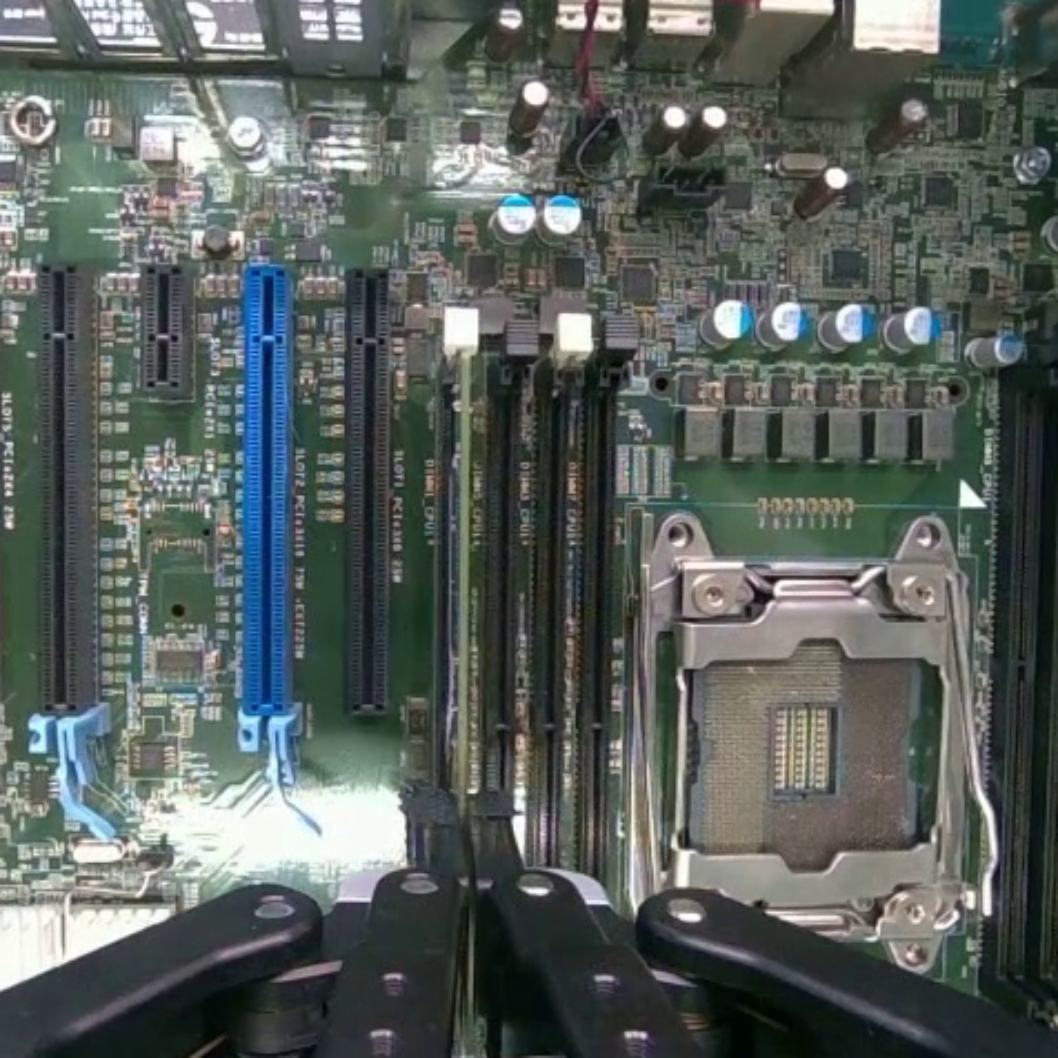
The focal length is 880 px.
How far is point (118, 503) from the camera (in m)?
0.183
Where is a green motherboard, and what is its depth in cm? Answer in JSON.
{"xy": [203, 556], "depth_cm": 18.4}
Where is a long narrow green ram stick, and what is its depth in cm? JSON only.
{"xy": [463, 623], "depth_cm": 18.3}
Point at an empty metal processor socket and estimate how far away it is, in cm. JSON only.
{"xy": [814, 712], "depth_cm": 18.9}
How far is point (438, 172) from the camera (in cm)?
18.4
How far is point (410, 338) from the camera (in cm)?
18.5
